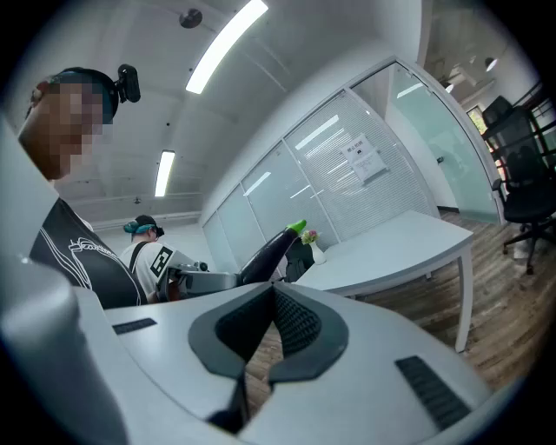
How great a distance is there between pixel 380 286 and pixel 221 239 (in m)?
3.225

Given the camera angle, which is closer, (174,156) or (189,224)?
(174,156)

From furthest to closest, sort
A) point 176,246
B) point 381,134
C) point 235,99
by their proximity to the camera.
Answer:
point 176,246 → point 235,99 → point 381,134

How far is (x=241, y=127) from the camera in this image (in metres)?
2.290

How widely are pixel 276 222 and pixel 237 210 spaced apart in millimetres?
986

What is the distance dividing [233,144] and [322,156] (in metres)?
1.932

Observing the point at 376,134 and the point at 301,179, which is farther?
the point at 301,179

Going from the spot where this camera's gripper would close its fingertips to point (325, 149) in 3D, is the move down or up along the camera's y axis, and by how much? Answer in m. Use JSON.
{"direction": "up", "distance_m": 0.931}

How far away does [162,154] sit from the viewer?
5.128ft

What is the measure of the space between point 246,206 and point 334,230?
162.3cm

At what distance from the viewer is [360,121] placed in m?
1.178

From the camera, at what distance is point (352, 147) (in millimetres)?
1288

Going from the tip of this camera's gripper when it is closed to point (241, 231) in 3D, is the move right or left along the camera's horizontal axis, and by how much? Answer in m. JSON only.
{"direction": "left", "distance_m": 0.725}

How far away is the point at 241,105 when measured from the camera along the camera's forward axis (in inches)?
83.65

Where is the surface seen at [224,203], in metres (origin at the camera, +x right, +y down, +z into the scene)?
(-1.192, -0.360, 2.858)

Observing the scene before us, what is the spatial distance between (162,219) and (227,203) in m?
1.978

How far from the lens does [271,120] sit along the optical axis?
187.6 cm

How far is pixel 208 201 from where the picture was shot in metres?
3.258

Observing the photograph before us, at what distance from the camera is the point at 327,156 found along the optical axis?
1.491m

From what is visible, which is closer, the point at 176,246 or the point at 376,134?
the point at 376,134

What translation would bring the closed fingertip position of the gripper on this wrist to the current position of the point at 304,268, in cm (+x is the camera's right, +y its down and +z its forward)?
(34.6, 55.7, 144.2)

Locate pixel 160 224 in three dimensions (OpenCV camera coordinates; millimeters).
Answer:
(-3237, 140, 2939)

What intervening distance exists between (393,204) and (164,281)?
5.728 ft

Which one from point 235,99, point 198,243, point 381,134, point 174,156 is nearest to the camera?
point 381,134

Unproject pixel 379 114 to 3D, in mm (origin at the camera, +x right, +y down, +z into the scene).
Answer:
(1211, -1250, 1065)

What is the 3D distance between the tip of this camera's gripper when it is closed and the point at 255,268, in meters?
0.064

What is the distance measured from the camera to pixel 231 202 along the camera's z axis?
269.8cm
